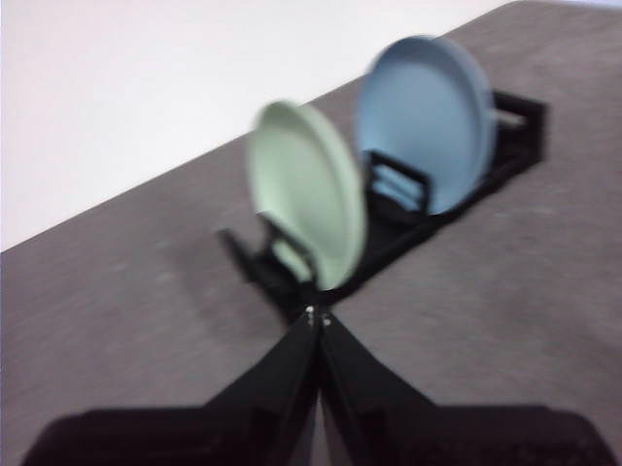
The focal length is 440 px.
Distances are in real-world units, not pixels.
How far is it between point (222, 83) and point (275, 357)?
0.744 meters

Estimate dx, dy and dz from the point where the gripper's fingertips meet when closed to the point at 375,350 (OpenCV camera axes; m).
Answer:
(0.054, 0.085, 0.287)

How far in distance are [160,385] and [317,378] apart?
39.2cm

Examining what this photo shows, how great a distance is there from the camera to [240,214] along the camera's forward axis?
650mm

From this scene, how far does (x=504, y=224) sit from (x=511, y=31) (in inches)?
22.77

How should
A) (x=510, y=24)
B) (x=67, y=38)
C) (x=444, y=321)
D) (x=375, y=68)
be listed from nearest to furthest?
(x=444, y=321)
(x=375, y=68)
(x=67, y=38)
(x=510, y=24)

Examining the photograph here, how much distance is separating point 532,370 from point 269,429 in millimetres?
365

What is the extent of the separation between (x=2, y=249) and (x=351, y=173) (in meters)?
0.649

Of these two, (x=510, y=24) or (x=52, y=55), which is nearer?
(x=52, y=55)

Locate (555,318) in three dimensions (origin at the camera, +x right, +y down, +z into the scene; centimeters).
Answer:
(21.3, 7.7, 39.9)

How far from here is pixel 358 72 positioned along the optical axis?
89.1cm

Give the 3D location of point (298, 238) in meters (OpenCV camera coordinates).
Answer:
(-0.021, 0.005, 0.462)

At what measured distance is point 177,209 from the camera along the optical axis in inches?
27.56

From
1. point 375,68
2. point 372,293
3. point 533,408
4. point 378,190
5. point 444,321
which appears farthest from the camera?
point 378,190

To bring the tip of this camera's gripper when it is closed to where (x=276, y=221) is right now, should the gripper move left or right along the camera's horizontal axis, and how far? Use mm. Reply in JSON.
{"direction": "left", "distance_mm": 46}

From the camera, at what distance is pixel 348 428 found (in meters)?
0.080

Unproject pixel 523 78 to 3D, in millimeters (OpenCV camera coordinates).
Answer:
(339, -258, 735)

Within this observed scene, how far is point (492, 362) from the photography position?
38.3cm

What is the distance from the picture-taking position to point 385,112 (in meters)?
0.546

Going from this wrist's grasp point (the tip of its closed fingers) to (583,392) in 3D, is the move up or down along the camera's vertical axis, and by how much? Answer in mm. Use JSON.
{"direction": "down", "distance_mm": 98}

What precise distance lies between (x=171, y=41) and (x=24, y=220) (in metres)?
0.372

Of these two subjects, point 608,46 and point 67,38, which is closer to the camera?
point 67,38

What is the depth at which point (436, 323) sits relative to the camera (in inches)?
16.79

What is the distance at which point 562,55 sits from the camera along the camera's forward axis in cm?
75.9

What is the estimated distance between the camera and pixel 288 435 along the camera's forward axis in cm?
8.1

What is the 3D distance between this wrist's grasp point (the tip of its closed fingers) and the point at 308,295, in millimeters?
331

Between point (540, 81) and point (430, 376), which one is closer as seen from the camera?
point (430, 376)
